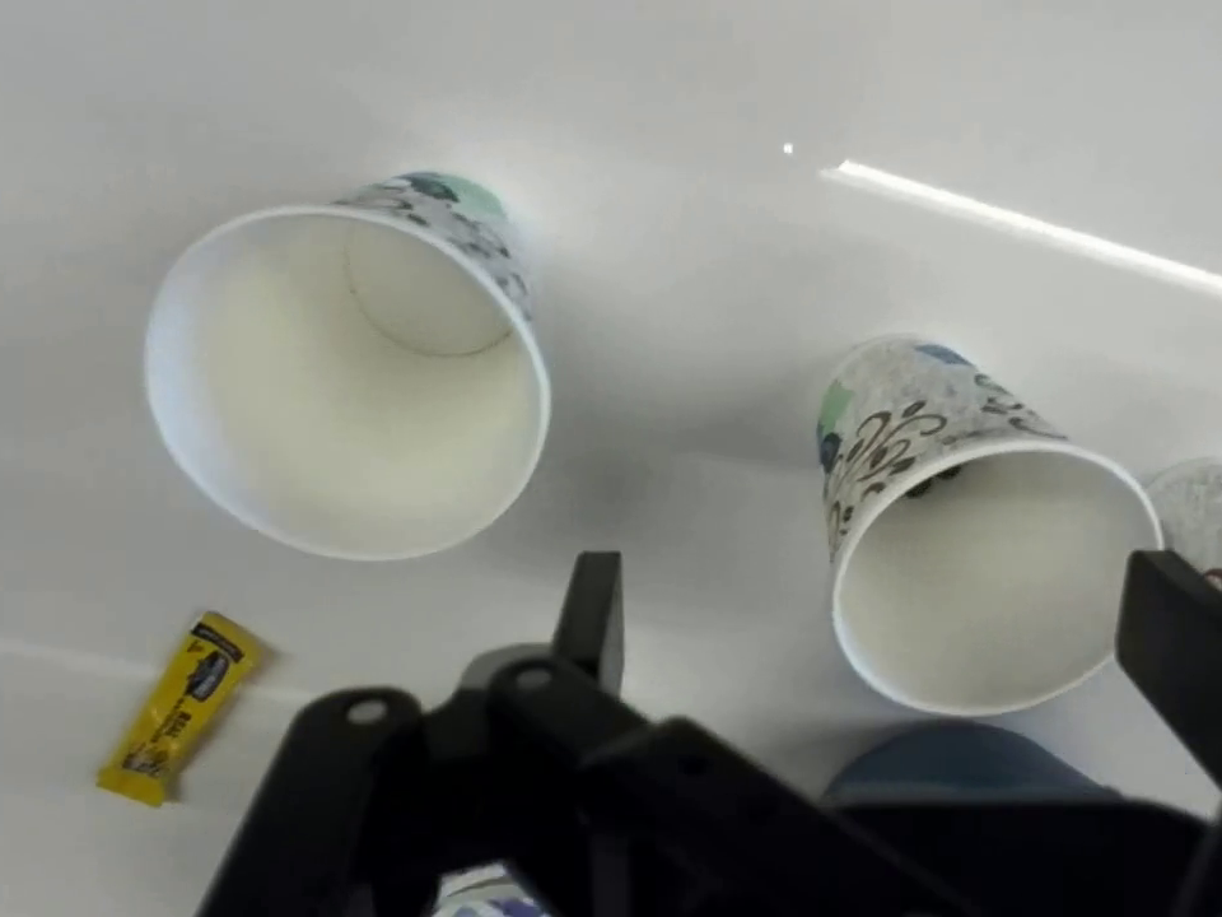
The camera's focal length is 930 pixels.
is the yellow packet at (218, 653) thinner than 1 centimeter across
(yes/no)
No.

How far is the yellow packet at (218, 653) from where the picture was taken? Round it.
Approx. 15 inches.

